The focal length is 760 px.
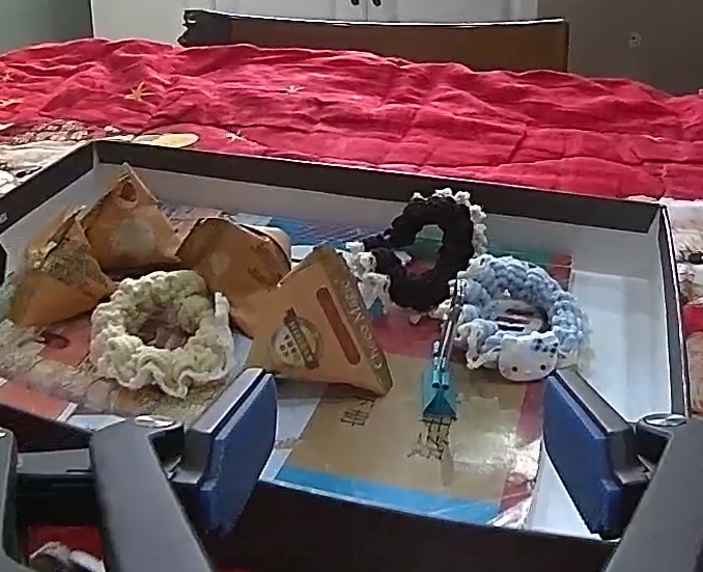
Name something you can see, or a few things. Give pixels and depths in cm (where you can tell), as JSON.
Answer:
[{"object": "small blue clip", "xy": [441, 380], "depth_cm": 27.4}, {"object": "cream crocheted scrunchie", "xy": [163, 331]}, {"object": "blue-white scrunchie", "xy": [527, 316]}, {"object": "black scrunchie", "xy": [427, 250]}, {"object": "shallow black box", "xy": [665, 312]}]

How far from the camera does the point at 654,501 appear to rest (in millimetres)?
75

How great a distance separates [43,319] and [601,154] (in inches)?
14.64

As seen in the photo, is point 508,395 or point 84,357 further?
point 84,357

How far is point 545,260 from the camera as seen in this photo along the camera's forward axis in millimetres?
364

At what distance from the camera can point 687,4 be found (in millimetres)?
1265

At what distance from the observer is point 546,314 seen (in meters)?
0.331

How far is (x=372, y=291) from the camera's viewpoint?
1.053ft

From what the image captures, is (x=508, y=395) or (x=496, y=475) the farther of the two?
(x=508, y=395)

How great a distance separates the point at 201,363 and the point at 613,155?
1.102 ft

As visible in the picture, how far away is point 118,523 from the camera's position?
0.073 m

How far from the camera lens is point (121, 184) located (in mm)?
345

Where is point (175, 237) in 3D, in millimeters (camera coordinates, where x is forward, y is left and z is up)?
(366, 85, 22)

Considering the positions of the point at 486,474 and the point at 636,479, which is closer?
the point at 636,479

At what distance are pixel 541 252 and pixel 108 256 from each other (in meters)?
0.208

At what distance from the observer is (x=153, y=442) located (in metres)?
0.093

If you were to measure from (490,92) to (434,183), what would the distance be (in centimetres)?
25.8

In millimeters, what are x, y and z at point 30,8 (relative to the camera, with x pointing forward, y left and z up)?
(2098, 990, 809)
